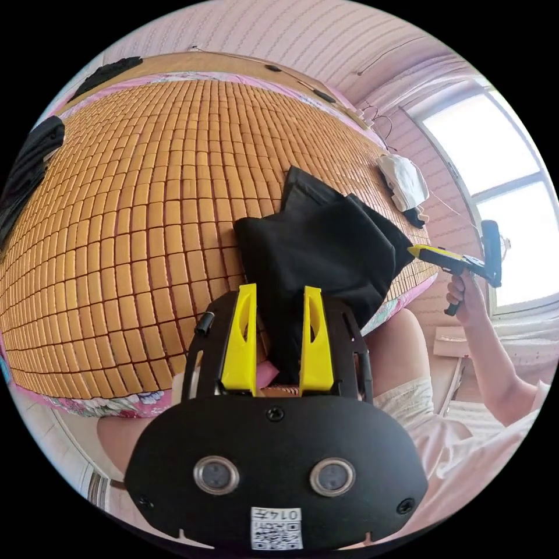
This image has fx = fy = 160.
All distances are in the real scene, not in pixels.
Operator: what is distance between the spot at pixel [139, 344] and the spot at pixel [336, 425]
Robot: 225 millimetres.
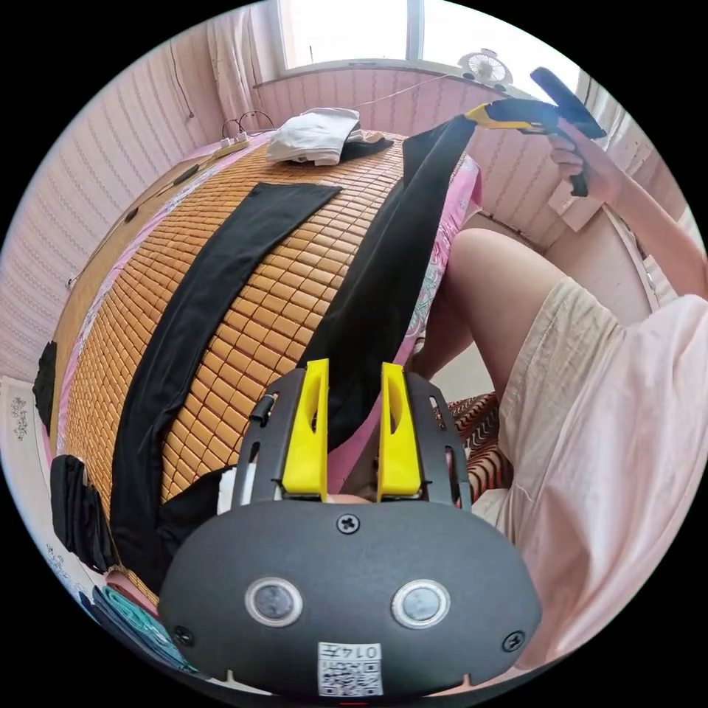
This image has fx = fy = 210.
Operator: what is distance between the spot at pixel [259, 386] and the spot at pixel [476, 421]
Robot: 406 millimetres.
